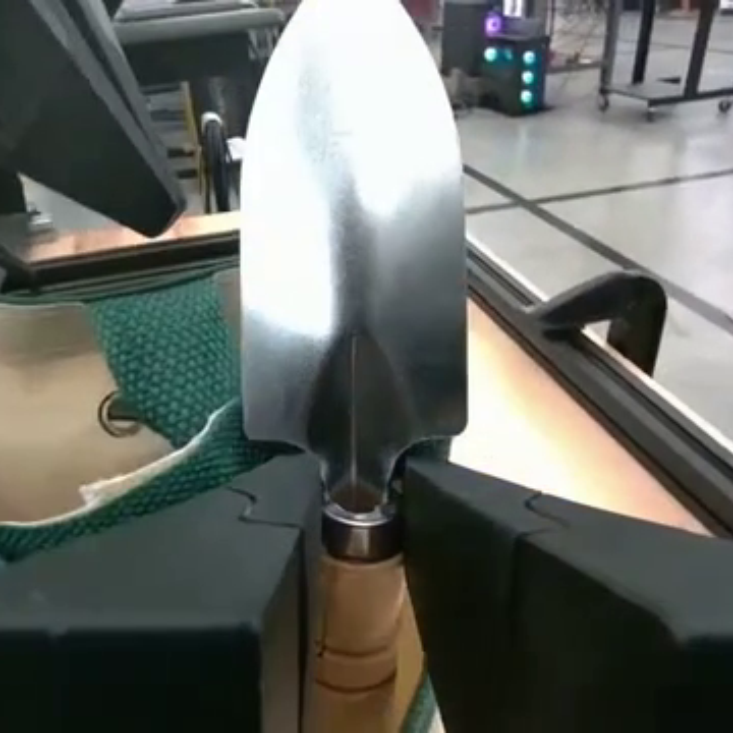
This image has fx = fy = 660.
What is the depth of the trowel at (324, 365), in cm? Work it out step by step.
Real span ~ 3.4 cm
Edges: (243, 365), (465, 365)
Span in pixels = 465 - 243 = 222 px
Distance = focal length * real span / span in pixels = 660 * 3.4 / 222 = 10.1 cm
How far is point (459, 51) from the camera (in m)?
4.675
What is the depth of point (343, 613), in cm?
9.7
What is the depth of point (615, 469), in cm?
28.2
